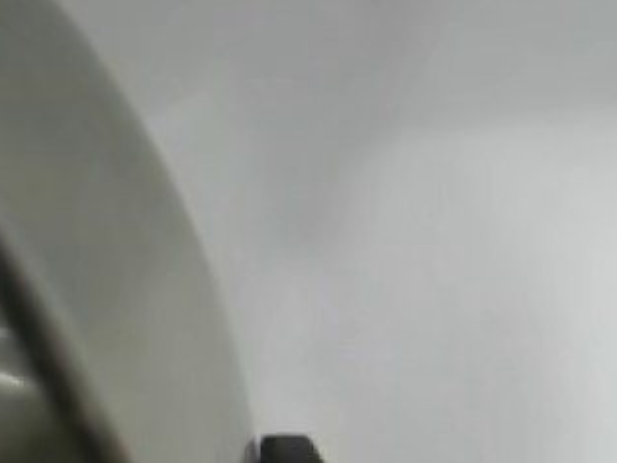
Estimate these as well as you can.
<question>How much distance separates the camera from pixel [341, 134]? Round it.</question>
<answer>9 in</answer>
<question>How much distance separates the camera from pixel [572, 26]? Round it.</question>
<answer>8 in</answer>
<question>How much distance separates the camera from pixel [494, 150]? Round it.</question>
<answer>8 in</answer>
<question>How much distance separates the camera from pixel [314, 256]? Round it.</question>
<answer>9 in</answer>
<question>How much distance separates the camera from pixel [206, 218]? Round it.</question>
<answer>9 in</answer>
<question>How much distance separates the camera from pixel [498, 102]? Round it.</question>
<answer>8 in</answer>
